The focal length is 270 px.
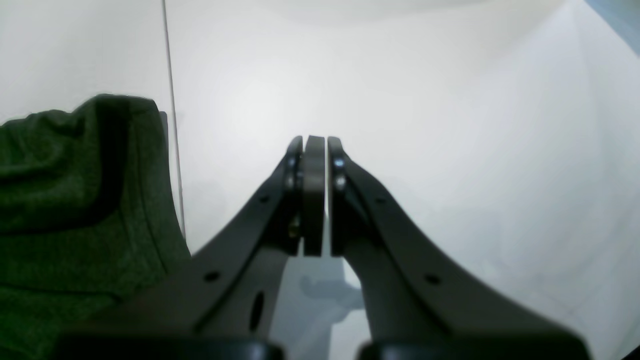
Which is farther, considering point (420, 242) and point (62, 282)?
point (62, 282)

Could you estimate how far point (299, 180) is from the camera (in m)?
0.096

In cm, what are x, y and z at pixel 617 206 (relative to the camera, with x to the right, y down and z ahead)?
(29.4, 2.6, 26.6)

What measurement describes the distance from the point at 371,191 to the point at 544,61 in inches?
10.42

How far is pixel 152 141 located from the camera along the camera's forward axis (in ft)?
0.554

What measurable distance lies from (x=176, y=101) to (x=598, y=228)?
386 millimetres

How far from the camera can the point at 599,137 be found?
0.258 m

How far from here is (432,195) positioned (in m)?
0.224

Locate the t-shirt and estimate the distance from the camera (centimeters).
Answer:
(59, 199), 14.9 centimeters

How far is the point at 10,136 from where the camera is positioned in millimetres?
155

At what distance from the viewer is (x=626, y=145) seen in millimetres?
266

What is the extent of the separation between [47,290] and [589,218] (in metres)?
0.428

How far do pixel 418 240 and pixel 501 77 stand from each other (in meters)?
0.234

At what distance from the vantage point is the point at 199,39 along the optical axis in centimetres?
18.5

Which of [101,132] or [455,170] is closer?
[101,132]

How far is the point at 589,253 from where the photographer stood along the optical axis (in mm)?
259

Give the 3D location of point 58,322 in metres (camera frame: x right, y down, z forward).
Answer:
(-0.150, 0.081, 0.154)

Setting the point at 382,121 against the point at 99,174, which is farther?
the point at 382,121
